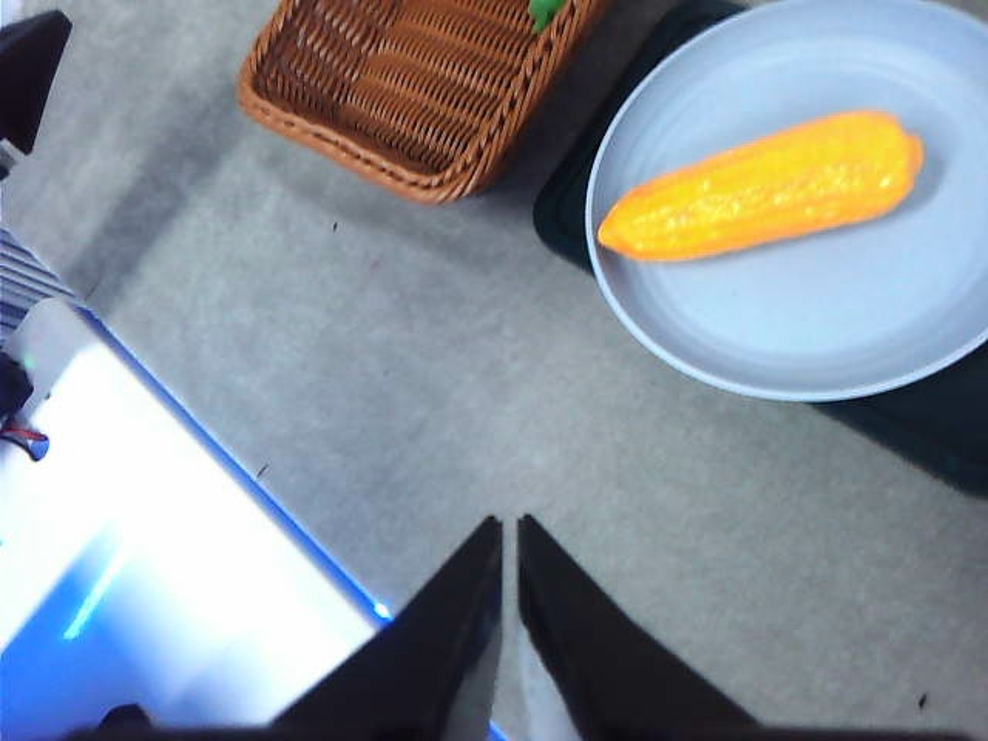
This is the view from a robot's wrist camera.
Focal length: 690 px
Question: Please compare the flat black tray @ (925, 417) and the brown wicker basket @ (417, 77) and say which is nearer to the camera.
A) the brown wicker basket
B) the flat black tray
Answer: B) the flat black tray

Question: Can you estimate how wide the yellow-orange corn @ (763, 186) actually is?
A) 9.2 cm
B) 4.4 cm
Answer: B) 4.4 cm

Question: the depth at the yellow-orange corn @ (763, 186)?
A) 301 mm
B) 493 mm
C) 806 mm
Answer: A) 301 mm

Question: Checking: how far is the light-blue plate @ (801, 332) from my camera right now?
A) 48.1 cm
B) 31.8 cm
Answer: B) 31.8 cm

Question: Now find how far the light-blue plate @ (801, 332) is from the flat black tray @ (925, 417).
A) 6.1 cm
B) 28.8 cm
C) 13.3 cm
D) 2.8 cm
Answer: A) 6.1 cm

